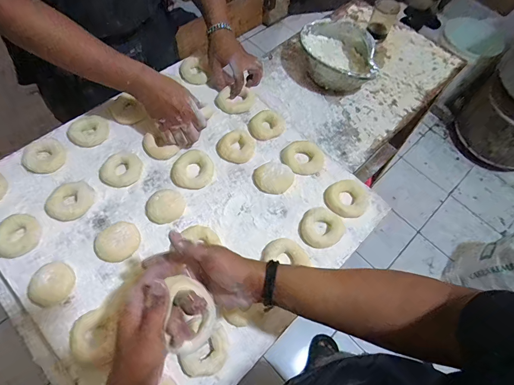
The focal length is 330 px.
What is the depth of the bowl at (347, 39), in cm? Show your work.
Opposite edges: (300, 43), (375, 43)
Physical span ≈ 18.7 cm
Span in pixels = 375 - 300 = 75 px
Distance from the camera = focal length · physical span / span in pixels = 330 · 18.7 / 75 = 82.3 cm
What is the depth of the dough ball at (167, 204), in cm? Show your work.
Opposite edges: (145, 206), (186, 206)
Physical span ≈ 7.2 cm
Span in pixels = 186 - 145 = 41 px
Distance from the camera = focal length · physical span / span in pixels = 330 · 7.2 / 41 = 58.0 cm
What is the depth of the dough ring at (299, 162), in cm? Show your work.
Opposite edges: (280, 157), (324, 157)
Physical span ≈ 8.9 cm
Span in pixels = 324 - 280 = 44 px
Distance from the camera = focal length · physical span / span in pixels = 330 · 8.9 / 44 = 66.8 cm
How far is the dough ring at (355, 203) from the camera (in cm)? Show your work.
Opposite edges: (323, 197), (368, 197)
Physical span ≈ 8.6 cm
Span in pixels = 368 - 323 = 45 px
Distance from the camera = focal length · physical span / span in pixels = 330 · 8.6 / 45 = 63.1 cm
